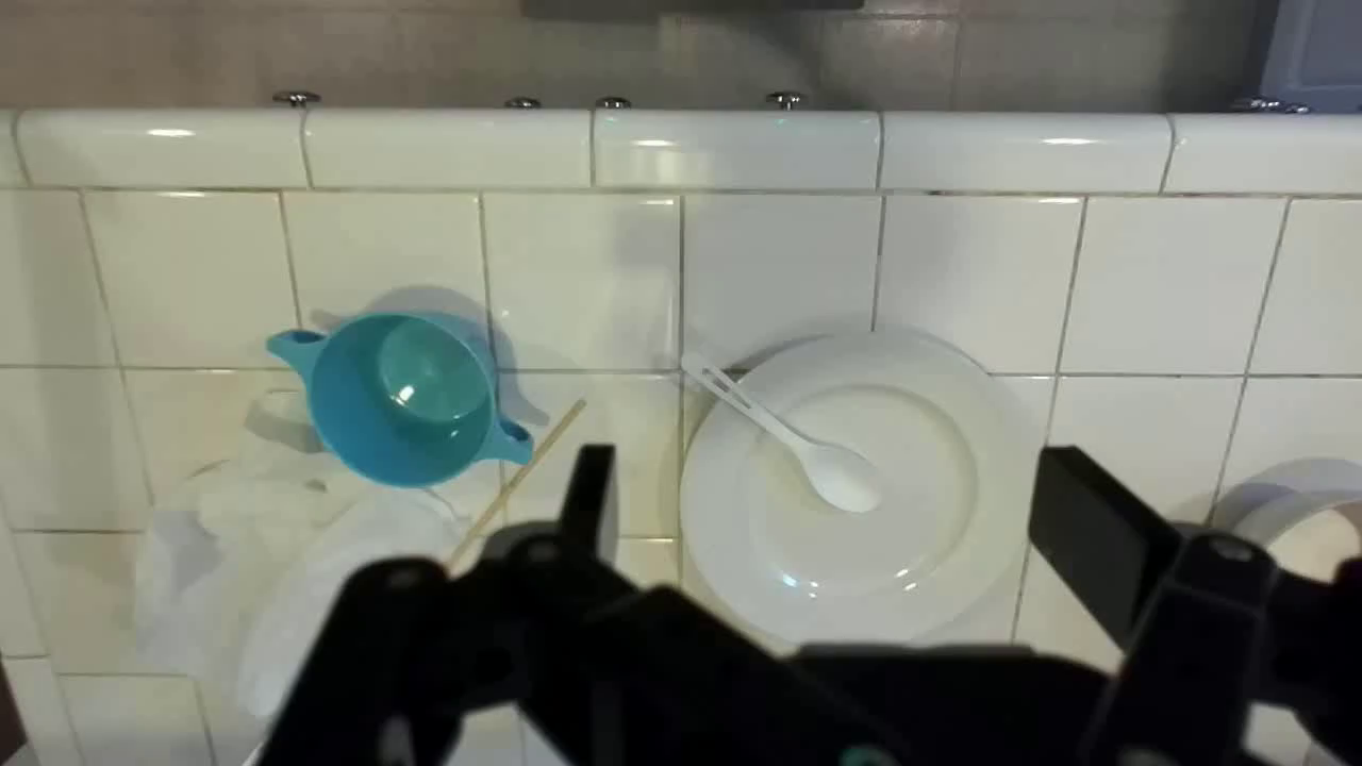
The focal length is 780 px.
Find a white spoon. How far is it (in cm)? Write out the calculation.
Location: (844, 477)
Edges: (691, 377), (879, 502)
Apparent size = sqrt((879 - 691)^2 + (502 - 377)^2) = 226 px
Actual size: about 14.1 cm
Distance from the camera = focal length * actual size / apparent size = 780 * 14.1 / 226 = 48.7 cm
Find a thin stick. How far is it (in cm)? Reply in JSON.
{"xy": [575, 411], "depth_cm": 47.5}
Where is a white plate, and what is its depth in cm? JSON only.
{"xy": [834, 576], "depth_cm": 50.3}
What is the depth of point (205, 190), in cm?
43.5
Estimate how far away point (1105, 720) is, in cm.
7.4
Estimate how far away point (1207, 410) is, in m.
0.472
